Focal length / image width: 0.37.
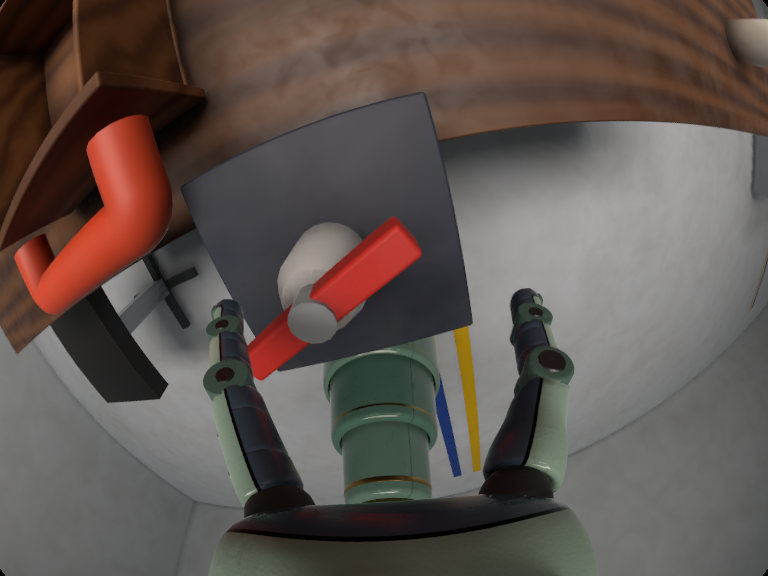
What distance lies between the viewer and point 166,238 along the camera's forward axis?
20.1cm

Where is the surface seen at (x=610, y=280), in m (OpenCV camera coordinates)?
(1.170, -0.039, 1.158)

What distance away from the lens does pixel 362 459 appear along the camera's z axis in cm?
45.3

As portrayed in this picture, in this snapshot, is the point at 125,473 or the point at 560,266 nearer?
the point at 560,266

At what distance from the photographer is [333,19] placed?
133 millimetres

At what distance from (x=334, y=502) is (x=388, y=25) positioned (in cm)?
311.7

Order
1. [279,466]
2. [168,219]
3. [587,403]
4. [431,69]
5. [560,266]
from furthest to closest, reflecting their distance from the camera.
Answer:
1. [587,403]
2. [560,266]
3. [431,69]
4. [168,219]
5. [279,466]

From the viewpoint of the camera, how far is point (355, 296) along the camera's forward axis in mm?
96

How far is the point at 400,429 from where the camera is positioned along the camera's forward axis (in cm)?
50.1

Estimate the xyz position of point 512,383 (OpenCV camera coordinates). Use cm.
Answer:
(72.6, 53.9, 144.7)

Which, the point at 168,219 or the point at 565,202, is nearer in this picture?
the point at 168,219

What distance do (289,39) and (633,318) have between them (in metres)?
2.03

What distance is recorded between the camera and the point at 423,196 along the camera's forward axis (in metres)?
0.14

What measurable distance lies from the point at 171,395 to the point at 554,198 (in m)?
2.35

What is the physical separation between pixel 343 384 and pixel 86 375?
104.4cm

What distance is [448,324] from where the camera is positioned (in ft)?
0.58

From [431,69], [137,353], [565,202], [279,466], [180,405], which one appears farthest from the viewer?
[180,405]

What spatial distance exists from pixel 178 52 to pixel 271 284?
0.641 feet

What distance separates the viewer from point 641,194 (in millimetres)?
938

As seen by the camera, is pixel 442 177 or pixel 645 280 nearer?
pixel 442 177

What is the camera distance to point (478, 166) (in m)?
0.90

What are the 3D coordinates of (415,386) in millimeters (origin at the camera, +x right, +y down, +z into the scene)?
(67, 209, 581)

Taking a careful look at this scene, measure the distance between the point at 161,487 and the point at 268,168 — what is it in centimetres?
421.4
